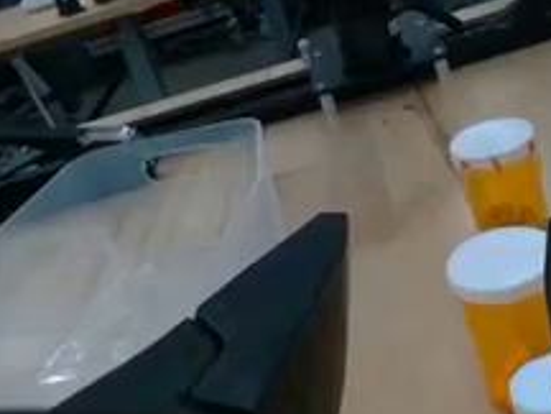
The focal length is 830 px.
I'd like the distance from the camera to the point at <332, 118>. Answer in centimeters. Looks like 73.5cm.
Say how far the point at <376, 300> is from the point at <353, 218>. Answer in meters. 0.104m or so.
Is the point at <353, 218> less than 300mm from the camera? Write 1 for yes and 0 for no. 0
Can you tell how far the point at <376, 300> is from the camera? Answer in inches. Estimated at 18.1in.
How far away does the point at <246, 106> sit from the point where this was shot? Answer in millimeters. Around 804mm.
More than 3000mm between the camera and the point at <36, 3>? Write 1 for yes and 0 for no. 0
